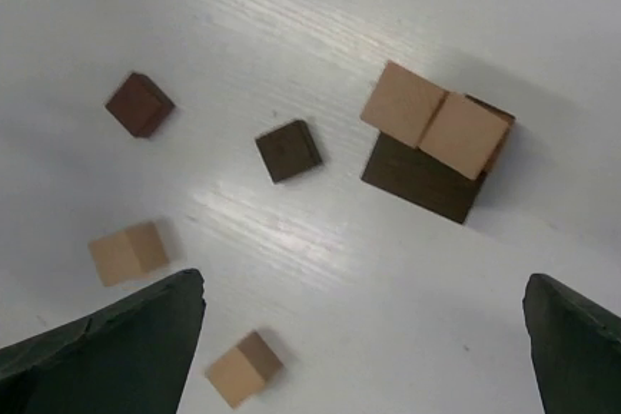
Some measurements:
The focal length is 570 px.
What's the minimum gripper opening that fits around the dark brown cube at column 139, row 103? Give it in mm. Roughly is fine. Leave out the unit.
33
